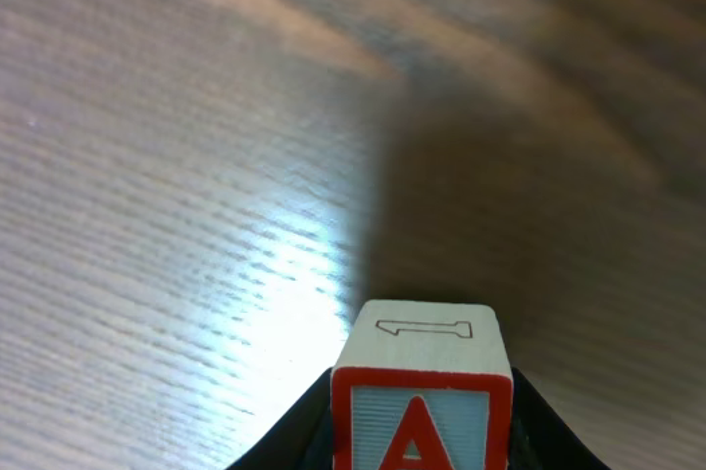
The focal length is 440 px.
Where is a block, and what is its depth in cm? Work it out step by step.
Position in the image: (420, 387)
Edge pixels: (332, 388), (512, 388)
Span in pixels = 512 − 332 = 180 px
Actual span ≈ 2.9 cm
Distance from the camera = focal length × actual span / span in pixels = 440 × 2.9 / 180 = 7.1 cm
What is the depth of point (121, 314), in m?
0.107
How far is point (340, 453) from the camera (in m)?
0.073
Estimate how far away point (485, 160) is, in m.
0.094
